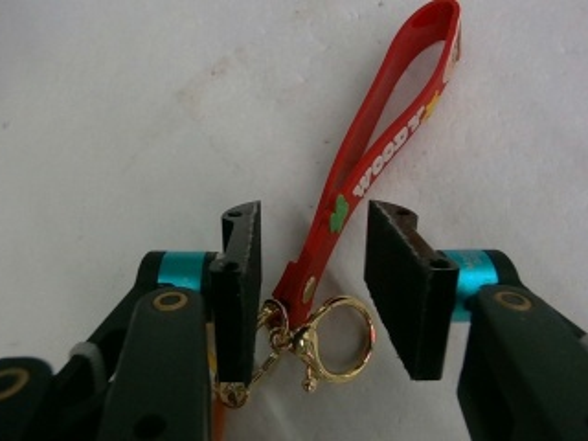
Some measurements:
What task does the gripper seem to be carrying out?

Picking up a keychain

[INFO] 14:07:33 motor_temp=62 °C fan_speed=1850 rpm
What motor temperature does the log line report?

The log line reports a motor temperature of 62 °C.

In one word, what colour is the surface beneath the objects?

White

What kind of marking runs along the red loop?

It has raised white lettering along it, with small green and yellow decorations.

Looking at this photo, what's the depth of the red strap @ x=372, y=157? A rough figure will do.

10 cm.

